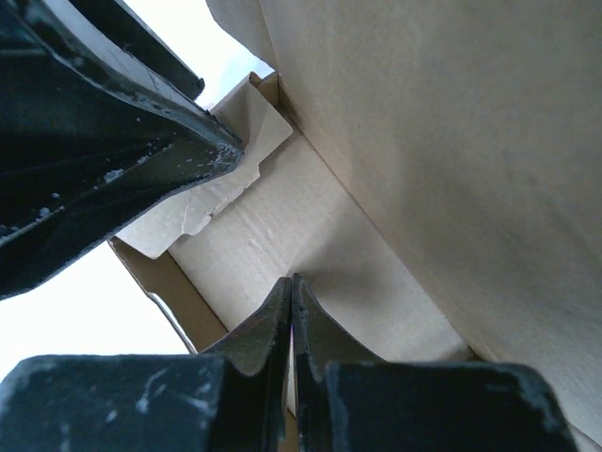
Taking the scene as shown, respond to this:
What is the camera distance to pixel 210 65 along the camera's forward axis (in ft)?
0.49

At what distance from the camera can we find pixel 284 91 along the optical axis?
0.434 feet

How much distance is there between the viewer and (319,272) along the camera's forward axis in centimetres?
15.2

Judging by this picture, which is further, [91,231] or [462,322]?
[462,322]

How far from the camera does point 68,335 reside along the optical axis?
0.601 feet

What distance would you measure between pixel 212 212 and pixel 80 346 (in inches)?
4.18

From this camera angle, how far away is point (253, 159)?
0.14 meters

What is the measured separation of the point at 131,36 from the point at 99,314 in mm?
131

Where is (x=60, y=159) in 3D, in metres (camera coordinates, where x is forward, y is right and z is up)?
(0.076, -0.050, 0.014)

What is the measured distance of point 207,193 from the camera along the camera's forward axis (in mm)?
139

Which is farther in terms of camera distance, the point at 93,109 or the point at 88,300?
the point at 88,300

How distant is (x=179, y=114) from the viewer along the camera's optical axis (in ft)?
0.28

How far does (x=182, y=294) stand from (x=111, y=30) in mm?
98

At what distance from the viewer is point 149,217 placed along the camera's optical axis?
13.5 centimetres

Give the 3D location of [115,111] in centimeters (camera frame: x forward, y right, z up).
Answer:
(7.4, -3.8, 2.4)

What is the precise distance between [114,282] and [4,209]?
0.11 meters

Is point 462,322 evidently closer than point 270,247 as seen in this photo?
Yes

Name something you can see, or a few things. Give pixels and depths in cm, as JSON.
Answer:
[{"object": "inner panel", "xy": [310, 234], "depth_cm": 15.0}]
